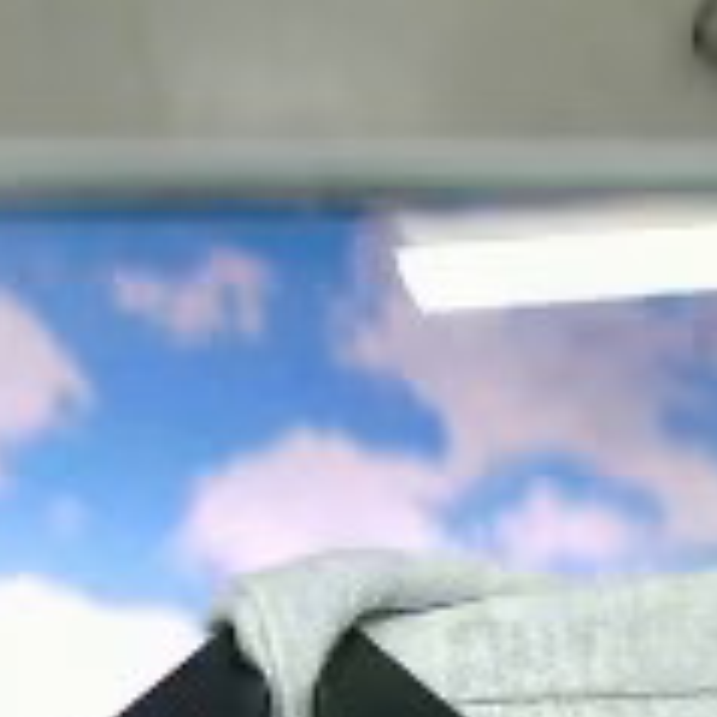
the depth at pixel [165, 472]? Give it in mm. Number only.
772

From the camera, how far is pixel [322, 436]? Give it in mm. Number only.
811

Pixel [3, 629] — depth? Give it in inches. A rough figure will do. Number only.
27

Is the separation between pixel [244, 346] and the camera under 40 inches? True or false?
true

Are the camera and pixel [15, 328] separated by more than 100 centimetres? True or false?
false

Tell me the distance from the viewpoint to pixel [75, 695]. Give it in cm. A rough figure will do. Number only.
68

